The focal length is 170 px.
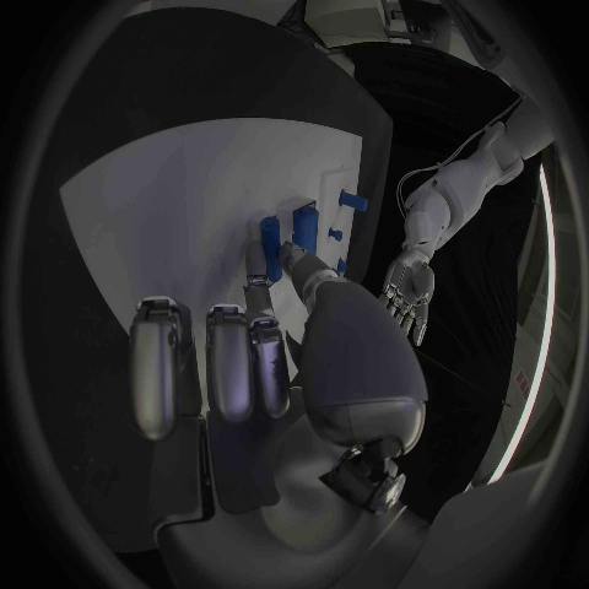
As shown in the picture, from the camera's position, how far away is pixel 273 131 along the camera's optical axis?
0.112 metres

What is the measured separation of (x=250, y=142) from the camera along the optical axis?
10.3cm

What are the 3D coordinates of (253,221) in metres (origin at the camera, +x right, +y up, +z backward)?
(-0.030, 0.048, -0.131)

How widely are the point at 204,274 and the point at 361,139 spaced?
12.55 inches

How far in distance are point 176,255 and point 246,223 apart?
0.058 m

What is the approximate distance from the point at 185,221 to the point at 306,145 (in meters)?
0.133

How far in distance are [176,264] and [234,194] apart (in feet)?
0.188

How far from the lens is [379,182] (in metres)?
0.432

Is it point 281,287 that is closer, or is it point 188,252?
point 188,252

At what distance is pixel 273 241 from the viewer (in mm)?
133

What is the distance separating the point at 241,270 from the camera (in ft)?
0.454

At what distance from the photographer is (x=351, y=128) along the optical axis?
0.670 ft

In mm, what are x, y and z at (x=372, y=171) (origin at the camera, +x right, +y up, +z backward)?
(209, 246, -341)

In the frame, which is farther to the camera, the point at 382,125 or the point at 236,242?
the point at 382,125

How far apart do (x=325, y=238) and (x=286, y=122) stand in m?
0.145

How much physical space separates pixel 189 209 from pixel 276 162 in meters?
0.081

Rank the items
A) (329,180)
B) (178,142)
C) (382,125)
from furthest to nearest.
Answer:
(382,125), (329,180), (178,142)

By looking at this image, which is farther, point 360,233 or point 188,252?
point 360,233

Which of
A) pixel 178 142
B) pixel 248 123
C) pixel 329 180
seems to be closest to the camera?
pixel 178 142

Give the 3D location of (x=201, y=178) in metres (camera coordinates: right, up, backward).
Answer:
(-0.055, 0.058, -0.086)

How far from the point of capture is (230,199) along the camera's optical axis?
0.108 meters

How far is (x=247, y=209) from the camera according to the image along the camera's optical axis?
123 millimetres

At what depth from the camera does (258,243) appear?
133mm
